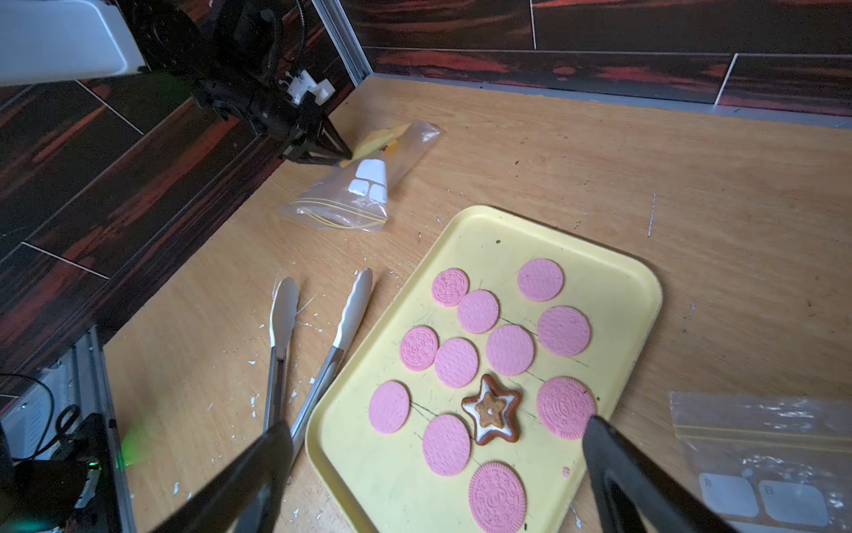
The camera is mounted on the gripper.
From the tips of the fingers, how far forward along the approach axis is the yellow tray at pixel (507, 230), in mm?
259 mm

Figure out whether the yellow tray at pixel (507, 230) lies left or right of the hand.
right

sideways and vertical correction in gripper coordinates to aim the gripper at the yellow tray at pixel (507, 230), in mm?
85 mm right, then 33 mm down

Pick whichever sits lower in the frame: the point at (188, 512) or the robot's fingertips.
the point at (188, 512)

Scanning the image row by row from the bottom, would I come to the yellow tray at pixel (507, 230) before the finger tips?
no

